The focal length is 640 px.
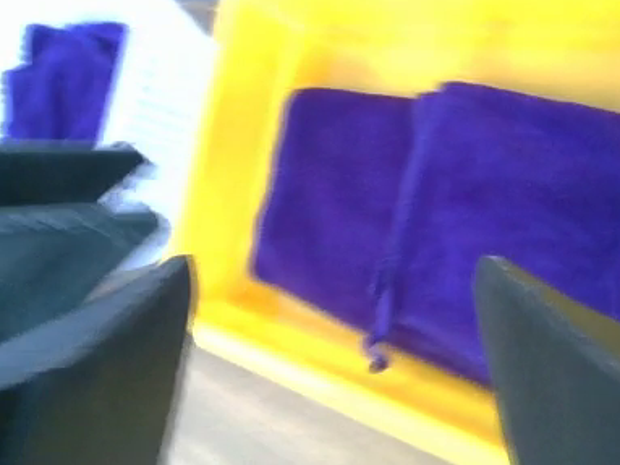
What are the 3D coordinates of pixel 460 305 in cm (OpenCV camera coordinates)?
(8.0, 3.8, 33.6)

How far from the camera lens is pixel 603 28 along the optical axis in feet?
1.072

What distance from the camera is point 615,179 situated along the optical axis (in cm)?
28.4

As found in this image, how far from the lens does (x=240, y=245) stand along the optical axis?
18.50 inches

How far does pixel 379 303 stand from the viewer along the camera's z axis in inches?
14.63

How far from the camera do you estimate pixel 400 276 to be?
0.360m

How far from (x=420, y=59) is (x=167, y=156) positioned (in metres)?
0.202

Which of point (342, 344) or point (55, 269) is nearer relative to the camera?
point (55, 269)

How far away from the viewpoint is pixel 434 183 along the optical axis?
0.347 metres

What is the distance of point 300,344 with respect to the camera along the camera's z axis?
1.279 ft

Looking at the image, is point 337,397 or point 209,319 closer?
point 337,397

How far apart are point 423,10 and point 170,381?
1.027 ft

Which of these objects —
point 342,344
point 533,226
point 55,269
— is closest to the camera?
point 55,269

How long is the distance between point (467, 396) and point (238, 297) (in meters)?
0.189

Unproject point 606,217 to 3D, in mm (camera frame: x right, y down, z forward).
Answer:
(136, -7, 285)

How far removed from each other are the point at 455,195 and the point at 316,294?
0.401ft

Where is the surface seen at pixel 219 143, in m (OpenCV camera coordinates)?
(-0.063, -0.063, 0.443)

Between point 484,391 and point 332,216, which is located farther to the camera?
point 332,216

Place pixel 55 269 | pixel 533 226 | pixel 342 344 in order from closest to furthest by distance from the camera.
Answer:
pixel 55 269 < pixel 533 226 < pixel 342 344

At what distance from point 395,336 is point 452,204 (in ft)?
0.271

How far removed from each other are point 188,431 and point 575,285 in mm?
335

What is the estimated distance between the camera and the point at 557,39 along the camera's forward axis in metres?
0.346

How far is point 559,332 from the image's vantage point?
9.5cm
